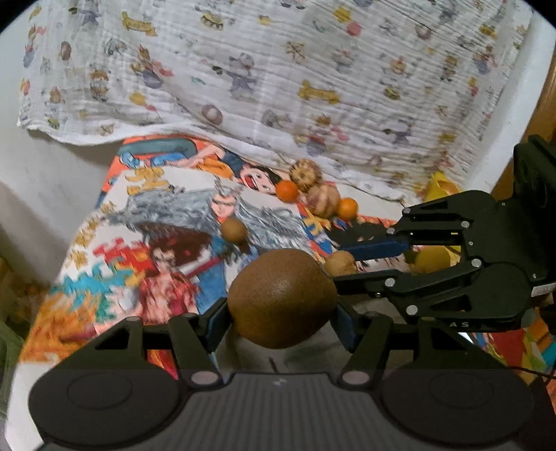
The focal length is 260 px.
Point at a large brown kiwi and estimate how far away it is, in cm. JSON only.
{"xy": [281, 295], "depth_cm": 12.7}
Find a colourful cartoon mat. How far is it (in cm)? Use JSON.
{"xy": [146, 222], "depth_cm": 23.9}
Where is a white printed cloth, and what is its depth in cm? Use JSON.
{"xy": [278, 69], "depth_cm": 32.3}
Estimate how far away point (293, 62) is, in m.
0.316
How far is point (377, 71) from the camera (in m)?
0.339
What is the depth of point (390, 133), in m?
0.424
